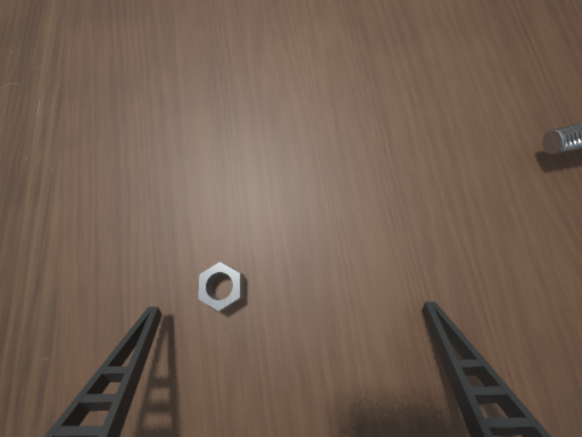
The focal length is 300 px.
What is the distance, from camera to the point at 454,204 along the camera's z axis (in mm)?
128

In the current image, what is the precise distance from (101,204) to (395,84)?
146mm

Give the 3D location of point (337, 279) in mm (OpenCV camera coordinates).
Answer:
(19, 25, 124)

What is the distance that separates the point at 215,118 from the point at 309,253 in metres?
0.078

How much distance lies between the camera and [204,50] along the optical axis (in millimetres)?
154

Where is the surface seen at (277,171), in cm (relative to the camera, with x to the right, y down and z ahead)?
(-0.6, -2.1, 13.6)

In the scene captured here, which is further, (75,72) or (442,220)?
(75,72)

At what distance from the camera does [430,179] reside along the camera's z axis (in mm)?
132

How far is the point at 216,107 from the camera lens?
0.146 m

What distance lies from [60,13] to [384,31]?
17.3 centimetres

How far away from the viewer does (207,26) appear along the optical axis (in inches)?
6.18

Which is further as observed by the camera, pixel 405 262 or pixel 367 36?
pixel 367 36

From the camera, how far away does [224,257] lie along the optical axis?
0.421ft

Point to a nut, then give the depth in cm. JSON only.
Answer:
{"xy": [208, 286], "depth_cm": 12.1}

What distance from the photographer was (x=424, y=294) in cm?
12.1

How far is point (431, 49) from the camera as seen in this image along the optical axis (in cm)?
14.7

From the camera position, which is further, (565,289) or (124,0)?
(124,0)

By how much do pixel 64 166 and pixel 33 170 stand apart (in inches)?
0.60
